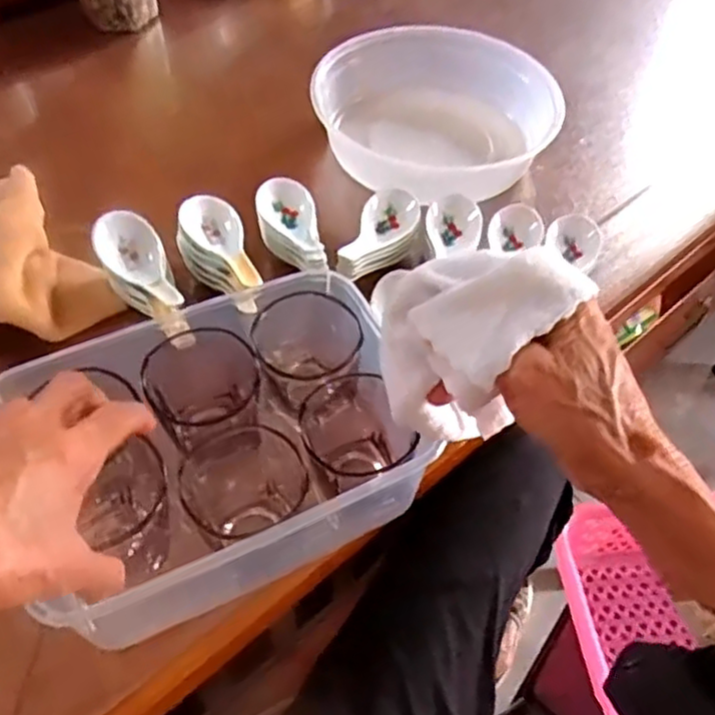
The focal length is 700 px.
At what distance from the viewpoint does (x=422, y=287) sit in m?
0.313

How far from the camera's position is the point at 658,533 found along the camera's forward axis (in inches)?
10.98

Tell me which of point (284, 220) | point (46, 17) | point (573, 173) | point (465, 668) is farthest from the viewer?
point (46, 17)

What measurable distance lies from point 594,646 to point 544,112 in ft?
1.652

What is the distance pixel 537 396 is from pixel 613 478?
45mm

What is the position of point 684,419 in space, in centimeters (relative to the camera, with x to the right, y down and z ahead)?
(59.3, 11.2, 126.2)

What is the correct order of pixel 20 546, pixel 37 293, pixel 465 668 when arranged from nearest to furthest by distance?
1. pixel 20 546
2. pixel 465 668
3. pixel 37 293

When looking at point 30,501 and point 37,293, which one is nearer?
point 30,501

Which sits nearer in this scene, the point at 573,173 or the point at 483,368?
the point at 483,368

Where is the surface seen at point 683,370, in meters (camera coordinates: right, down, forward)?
(0.575, 0.022, 1.228)

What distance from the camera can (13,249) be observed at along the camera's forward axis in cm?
53.1

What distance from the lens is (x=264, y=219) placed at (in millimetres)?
589

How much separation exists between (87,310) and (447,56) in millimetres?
438

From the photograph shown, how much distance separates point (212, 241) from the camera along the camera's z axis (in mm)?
568

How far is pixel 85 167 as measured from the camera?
0.740 meters

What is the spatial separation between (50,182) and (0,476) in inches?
21.64

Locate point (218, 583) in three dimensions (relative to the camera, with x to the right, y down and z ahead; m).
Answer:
(-0.087, 0.142, 0.439)

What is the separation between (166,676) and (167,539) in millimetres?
82

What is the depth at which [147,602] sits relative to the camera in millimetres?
421

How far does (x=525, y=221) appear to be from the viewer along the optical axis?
0.613 metres

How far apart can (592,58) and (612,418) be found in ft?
2.229

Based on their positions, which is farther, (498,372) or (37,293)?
(37,293)

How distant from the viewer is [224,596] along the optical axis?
440 millimetres
